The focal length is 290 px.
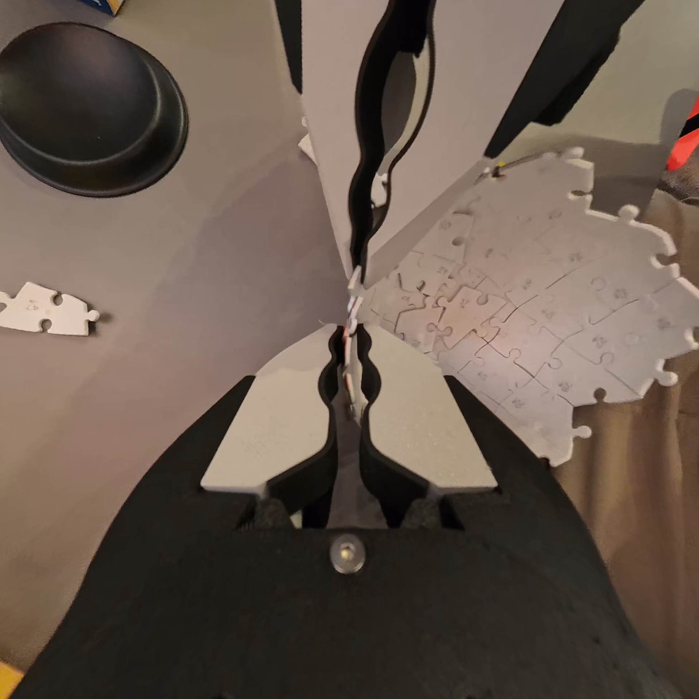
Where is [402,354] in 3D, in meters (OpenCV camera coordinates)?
(0.019, 0.002, 0.104)

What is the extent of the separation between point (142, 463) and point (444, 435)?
0.156m

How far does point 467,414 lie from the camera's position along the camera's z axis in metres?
0.080

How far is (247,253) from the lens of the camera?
0.546 feet

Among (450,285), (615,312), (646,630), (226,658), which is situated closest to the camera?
(226,658)

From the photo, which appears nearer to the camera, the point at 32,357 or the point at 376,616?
the point at 376,616

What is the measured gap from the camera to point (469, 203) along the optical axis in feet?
0.457

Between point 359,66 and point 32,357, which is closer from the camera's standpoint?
point 359,66

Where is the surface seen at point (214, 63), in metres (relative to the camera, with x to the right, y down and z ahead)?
(-0.078, -0.166, 0.170)

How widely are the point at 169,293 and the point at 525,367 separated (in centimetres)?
19.4

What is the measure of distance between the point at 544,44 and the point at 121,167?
0.602ft

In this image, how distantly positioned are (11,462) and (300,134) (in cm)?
22.9

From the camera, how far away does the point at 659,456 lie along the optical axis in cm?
19.8

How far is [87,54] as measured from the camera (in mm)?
147

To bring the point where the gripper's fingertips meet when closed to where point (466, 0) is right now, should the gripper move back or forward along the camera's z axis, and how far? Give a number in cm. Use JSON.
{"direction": "back", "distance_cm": 8.1}

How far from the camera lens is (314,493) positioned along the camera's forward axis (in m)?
0.074

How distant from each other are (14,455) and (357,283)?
18.4cm

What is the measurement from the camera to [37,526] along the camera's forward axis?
0.142 meters

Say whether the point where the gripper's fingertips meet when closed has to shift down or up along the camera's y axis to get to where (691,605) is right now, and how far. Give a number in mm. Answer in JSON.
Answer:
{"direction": "down", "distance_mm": 178}

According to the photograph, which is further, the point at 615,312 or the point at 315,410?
the point at 615,312

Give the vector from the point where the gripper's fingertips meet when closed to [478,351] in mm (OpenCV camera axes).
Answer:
(73, 11, 24)

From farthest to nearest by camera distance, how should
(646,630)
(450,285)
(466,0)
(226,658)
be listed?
(646,630) → (450,285) → (466,0) → (226,658)

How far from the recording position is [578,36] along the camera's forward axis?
2.28 inches

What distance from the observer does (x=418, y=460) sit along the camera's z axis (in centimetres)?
6.8

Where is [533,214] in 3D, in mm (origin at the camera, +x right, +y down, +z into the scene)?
(83, -61, 132)

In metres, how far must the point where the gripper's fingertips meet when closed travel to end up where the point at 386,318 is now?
0.032

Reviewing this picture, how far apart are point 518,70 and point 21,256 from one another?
0.220 metres
